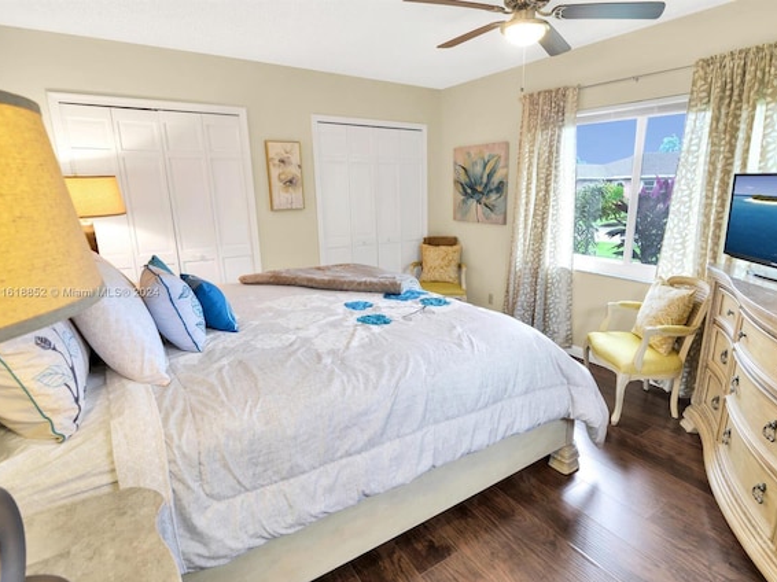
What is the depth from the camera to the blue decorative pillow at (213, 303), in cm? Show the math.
Edge pixels: (180, 273), (238, 330)
True span across the line of sight ≈ 38.7 cm
Span in pixels = √((238 - 180)² + (330 - 273)²) = 81 px
Focal length ≈ 430 px
Distance from the camera = focal length × true span / span in pixels = 430 × 38.7 / 81 = 205.4 cm
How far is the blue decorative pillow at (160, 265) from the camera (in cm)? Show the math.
Edge pixels: (147, 262), (174, 273)
True span across the line of sight ≈ 14.2 cm
Span in pixels = √((174 - 147)² + (273 - 262)²) = 29 px
Distance from the camera = focal length × true span / span in pixels = 430 × 14.2 / 29 = 210.6 cm
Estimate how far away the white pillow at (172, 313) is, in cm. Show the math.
Edge pixels: (150, 264), (195, 352)
True span across the line of sight ≈ 40.8 cm
Span in pixels = √((195 - 150)² + (352 - 264)²) = 99 px
Distance from the camera = focal length × true span / span in pixels = 430 × 40.8 / 99 = 177.2 cm
